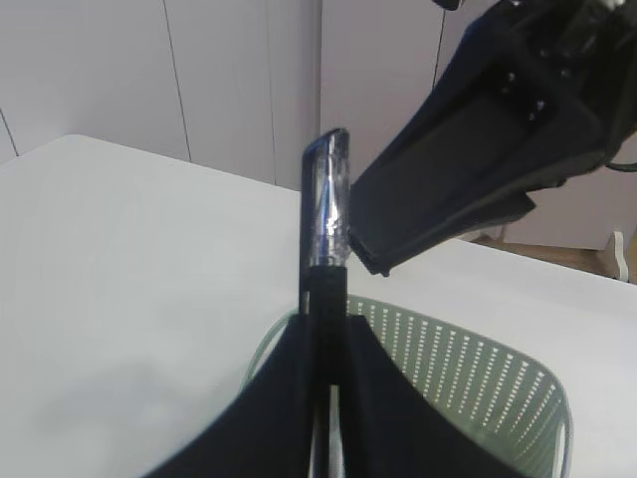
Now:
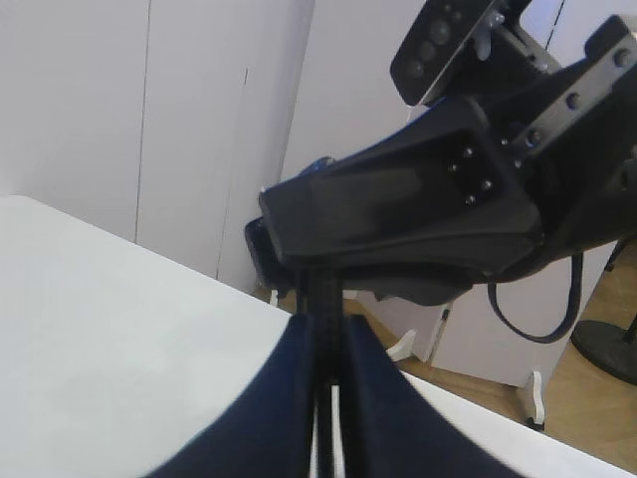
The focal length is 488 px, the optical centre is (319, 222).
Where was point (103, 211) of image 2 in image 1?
[153, 137]
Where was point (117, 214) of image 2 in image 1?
[168, 138]
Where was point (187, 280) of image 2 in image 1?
[245, 188]
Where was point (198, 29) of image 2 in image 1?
out of view
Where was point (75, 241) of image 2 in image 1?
[132, 167]
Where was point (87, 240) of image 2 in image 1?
[143, 165]
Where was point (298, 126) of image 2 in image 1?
[330, 14]
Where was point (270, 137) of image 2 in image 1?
[302, 32]
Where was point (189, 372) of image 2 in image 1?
[263, 272]
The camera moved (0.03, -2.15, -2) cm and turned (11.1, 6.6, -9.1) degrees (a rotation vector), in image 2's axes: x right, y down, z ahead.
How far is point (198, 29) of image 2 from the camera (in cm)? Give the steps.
In image 1: out of view, so can't triangulate
Depth ≈ 116.6 cm
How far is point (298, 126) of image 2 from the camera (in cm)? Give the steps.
In image 1: (330, 14)
Lens distortion: small
Without the rotation = (330, 14) rotated by (-11.1, -6.6, 9.1) degrees = (298, 118)
Shift in y = 118 − 126 = -8 px, too small to triangulate
Depth ≈ 173.5 cm
